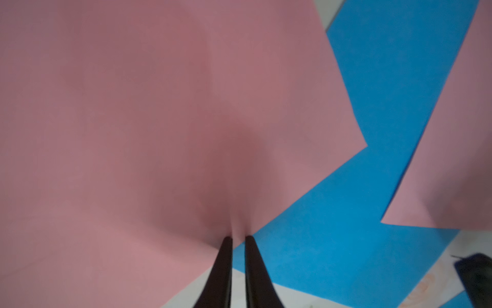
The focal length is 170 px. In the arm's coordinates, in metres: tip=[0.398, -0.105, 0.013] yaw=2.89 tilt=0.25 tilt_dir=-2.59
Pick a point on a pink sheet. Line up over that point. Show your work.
Pink sheet: at (443, 197)
Where the gripper would land: (239, 237)
Gap right in the image: about 0.141 m
Gap up in the image: about 0.011 m
Image right, in the arm's axes = (cos(yaw), sin(yaw)) = (cos(2.89), sin(2.89)) = (-0.969, 0.249)
Image up, in the arm's axes = (-sin(yaw), cos(yaw)) = (-0.249, -0.969)
Move = gap right * image right + gap up * image up = 0.141 * (-0.969, 0.249) + 0.011 * (-0.249, -0.969) = (-0.139, 0.024) m
New position = tip + move = (0.398, -0.105) + (-0.139, 0.024) = (0.259, -0.081) m
Distance to move = sqrt((-0.139)^2 + 0.024^2) = 0.141 m
Lined up before the move (within 0.02 m)? 0.141 >= 0.02, so no
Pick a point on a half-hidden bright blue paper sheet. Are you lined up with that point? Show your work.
Half-hidden bright blue paper sheet: at (352, 260)
Where the gripper would land: (239, 237)
Gap right in the image: about 0.081 m
Gap up in the image: about -0.032 m
Image right, in the arm's axes = (cos(yaw), sin(yaw)) = (cos(2.89), sin(2.89)) = (-0.969, 0.249)
Image up, in the arm's axes = (-sin(yaw), cos(yaw)) = (-0.249, -0.969)
Move = gap right * image right + gap up * image up = 0.081 * (-0.969, 0.249) + (-0.032) * (-0.249, -0.969) = (-0.071, 0.051) m
New position = tip + move = (0.398, -0.105) + (-0.071, 0.051) = (0.327, -0.054) m
Distance to move = sqrt((-0.071)^2 + 0.051^2) = 0.087 m
Lined up (within 0.02 m)? 0.087 >= 0.02, so no
